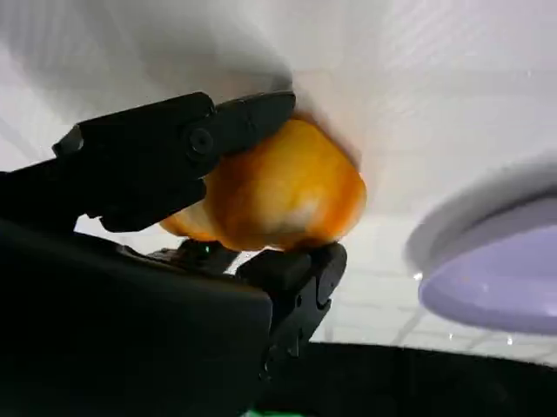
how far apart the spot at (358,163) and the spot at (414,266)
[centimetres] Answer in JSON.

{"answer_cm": 12.8}

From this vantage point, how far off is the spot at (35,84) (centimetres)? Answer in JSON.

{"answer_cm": 15.5}

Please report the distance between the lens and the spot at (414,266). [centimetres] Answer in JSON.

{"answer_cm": 25.6}

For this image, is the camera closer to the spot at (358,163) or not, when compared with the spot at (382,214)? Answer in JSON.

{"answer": true}

